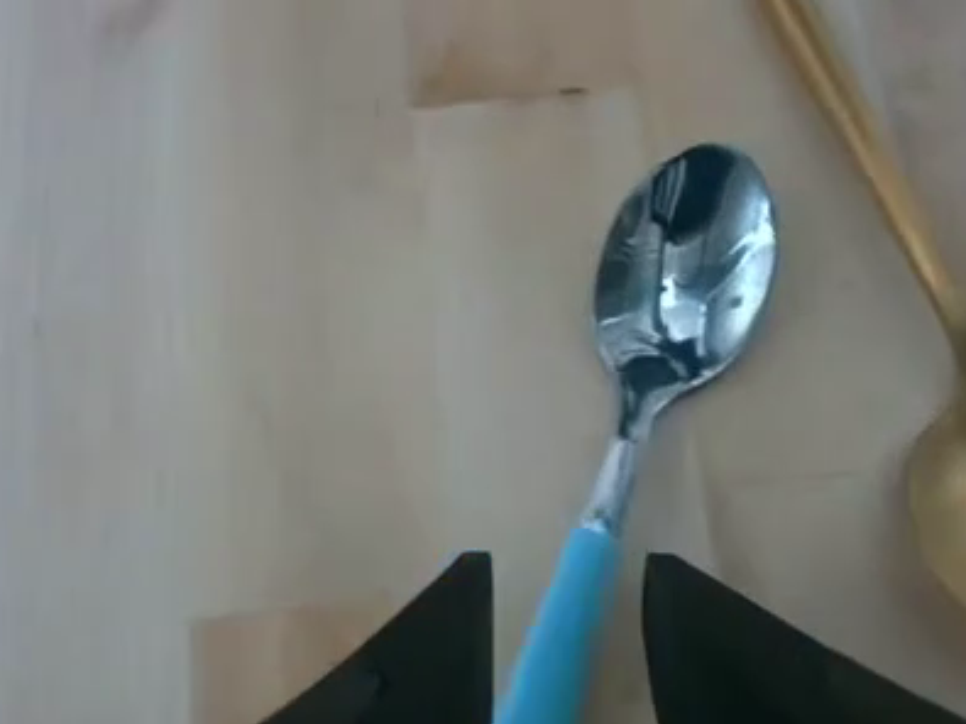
<question>How do I reposition the tool tip sideways and up or down so it's aimed at the thin handle at (891, 192), in inches? Use signs: + is right and down.</question>
<answer>[+2.4, -2.0]</answer>
<question>For a straight-on approach to the polished silver bowl at (651, 368), what lateral and vertical repositioning does the gripper need first, in inches? Count right and down as positive.</question>
<answer>[+0.6, -0.9]</answer>
<question>How far must I push the gripper forward so the fingertips line up with the thin handle at (891, 192), in inches?</question>
<answer>2.1</answer>
